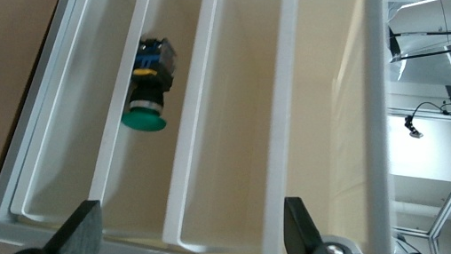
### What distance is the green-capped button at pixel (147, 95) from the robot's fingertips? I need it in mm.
approx. 142mm

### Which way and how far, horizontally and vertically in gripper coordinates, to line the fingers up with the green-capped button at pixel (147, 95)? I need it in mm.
left: 47mm, up: 38mm

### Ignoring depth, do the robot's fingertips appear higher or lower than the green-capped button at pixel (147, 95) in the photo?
lower

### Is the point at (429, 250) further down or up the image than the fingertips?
down

